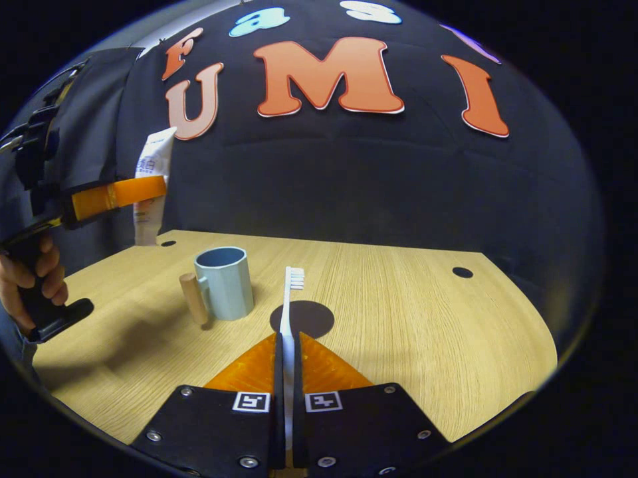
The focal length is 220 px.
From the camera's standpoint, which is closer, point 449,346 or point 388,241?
point 449,346

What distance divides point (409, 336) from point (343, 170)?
415 mm

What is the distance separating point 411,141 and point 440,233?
263mm

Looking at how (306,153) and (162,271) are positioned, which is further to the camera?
(306,153)

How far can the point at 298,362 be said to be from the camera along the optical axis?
98mm

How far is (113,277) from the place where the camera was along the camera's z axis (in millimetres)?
305

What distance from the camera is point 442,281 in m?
0.36

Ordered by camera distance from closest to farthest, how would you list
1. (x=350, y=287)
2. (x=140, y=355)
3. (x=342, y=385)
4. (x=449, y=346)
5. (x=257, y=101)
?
(x=342, y=385)
(x=140, y=355)
(x=449, y=346)
(x=350, y=287)
(x=257, y=101)

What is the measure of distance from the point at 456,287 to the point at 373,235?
0.869 ft

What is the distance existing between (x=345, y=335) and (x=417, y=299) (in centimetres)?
15.2

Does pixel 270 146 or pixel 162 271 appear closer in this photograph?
pixel 162 271

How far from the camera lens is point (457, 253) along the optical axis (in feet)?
1.58

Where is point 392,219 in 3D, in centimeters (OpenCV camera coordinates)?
(18.4, -5.5, 51.0)

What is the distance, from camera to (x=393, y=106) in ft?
1.21

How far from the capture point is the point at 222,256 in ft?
0.93

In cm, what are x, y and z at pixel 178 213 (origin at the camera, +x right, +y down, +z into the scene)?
(-52.0, -11.5, 66.9)

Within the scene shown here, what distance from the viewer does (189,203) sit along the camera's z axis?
641 mm

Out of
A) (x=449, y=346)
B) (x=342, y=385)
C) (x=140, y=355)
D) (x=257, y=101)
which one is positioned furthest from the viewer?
(x=257, y=101)

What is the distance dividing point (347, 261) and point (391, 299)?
152 millimetres

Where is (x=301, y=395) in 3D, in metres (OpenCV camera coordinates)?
(-0.004, 0.074, 0.066)

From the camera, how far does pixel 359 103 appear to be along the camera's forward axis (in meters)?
0.39

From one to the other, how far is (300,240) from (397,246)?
0.852 feet

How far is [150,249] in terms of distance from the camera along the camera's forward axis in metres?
0.47
